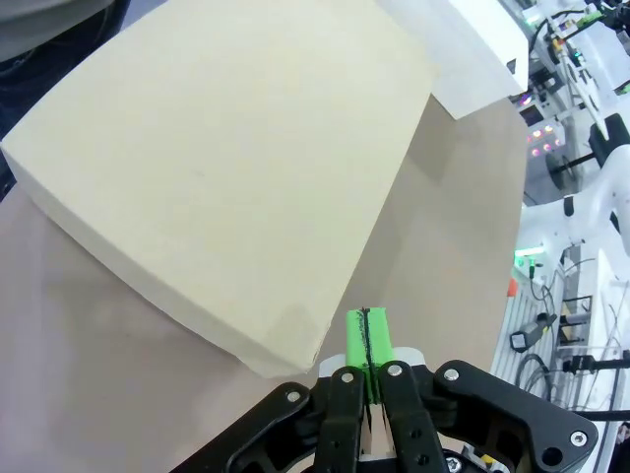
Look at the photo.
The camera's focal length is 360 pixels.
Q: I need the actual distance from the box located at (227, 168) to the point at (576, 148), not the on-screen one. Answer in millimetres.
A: 3901 millimetres
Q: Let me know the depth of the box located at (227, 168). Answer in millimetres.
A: 195 millimetres
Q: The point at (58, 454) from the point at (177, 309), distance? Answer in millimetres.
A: 176 millimetres
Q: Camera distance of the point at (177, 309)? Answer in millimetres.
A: 216 millimetres
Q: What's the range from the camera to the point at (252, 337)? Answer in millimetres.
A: 183 millimetres
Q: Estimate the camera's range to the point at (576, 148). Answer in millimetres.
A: 2879 millimetres
